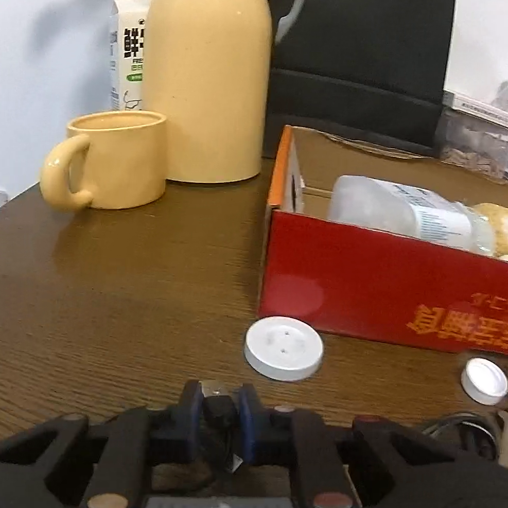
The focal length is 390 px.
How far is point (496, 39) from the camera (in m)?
0.392
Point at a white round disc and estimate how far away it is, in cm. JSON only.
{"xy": [282, 349], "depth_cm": 19.1}
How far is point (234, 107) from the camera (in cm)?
35.5
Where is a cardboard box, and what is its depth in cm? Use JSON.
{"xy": [348, 279], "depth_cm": 18.9}
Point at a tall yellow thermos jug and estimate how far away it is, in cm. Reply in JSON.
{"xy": [208, 19], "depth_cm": 29.5}
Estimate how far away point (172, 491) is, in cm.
13.3
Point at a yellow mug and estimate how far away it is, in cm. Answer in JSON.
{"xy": [110, 163], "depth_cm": 30.8}
